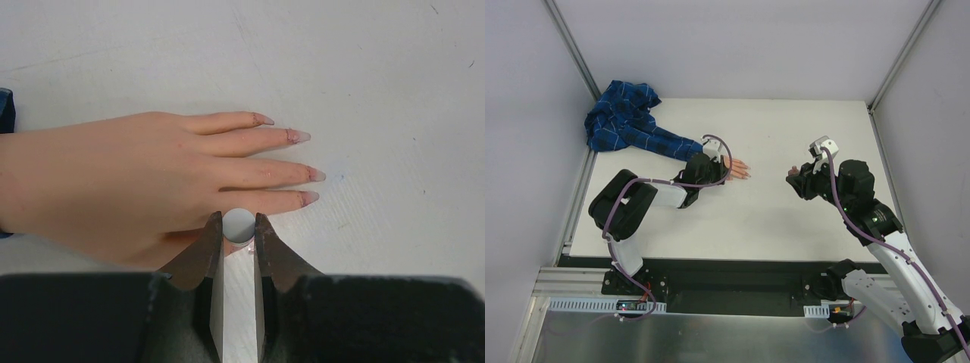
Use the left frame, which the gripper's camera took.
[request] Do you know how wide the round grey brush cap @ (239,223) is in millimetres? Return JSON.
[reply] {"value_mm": 13}
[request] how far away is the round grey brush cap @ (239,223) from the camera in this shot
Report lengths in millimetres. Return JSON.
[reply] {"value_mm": 129}
